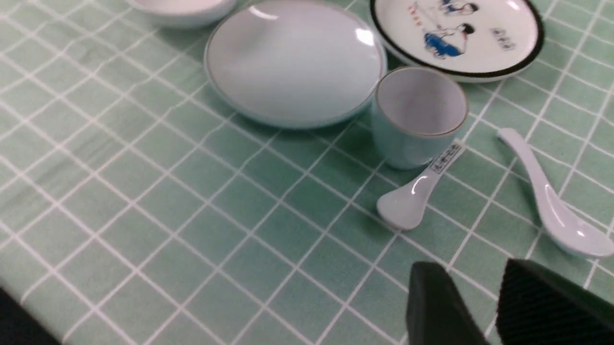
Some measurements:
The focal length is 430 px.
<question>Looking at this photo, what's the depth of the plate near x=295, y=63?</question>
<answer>About 0.455 m</answer>
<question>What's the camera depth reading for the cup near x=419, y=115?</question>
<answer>About 0.387 m</answer>
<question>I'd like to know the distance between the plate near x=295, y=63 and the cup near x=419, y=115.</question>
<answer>About 0.148 m</answer>
